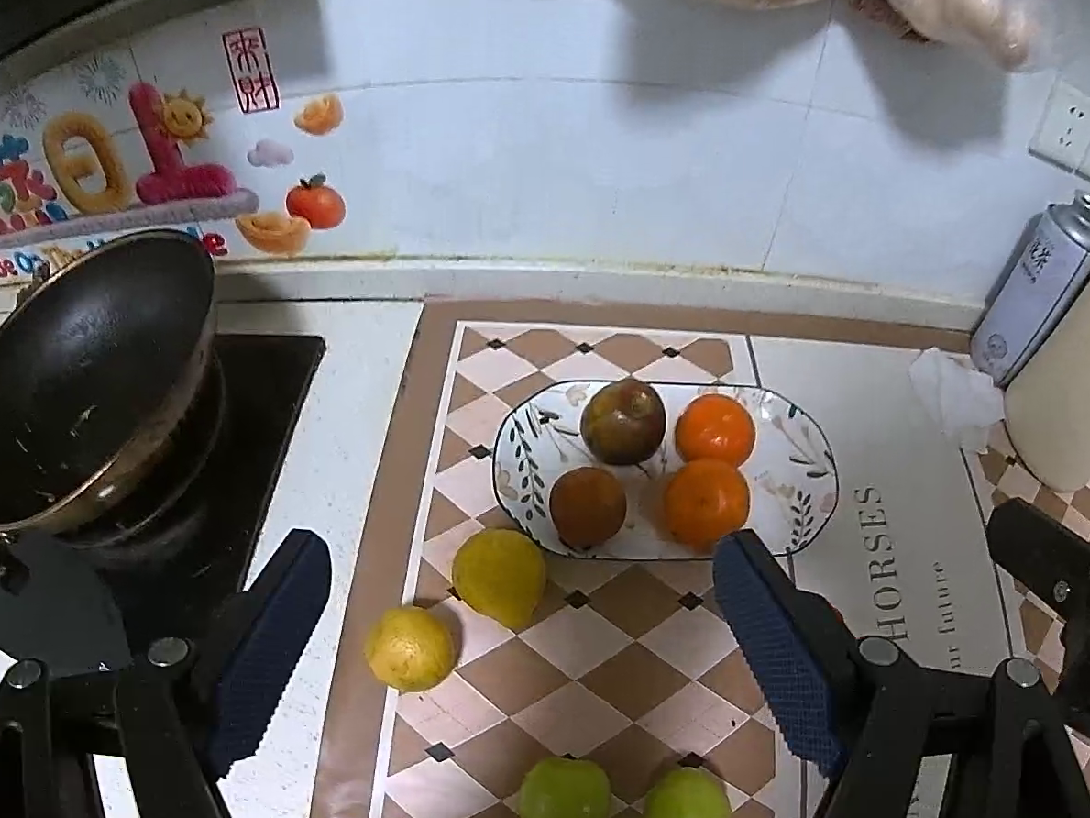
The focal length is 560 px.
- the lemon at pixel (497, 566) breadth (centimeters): 6.1
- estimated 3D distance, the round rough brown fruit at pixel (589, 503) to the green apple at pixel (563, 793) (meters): 0.187
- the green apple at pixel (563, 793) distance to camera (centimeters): 25.4
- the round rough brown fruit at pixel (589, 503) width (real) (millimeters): 52
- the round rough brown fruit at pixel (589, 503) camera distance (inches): 14.2
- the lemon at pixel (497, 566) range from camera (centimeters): 33.9
